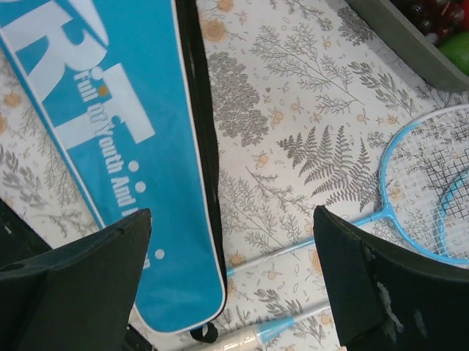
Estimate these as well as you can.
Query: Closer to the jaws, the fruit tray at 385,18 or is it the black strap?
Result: The black strap.
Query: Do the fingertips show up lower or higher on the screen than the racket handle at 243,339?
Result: Higher.
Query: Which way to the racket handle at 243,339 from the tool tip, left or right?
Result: Right.
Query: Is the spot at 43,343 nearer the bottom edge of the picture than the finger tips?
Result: Yes.
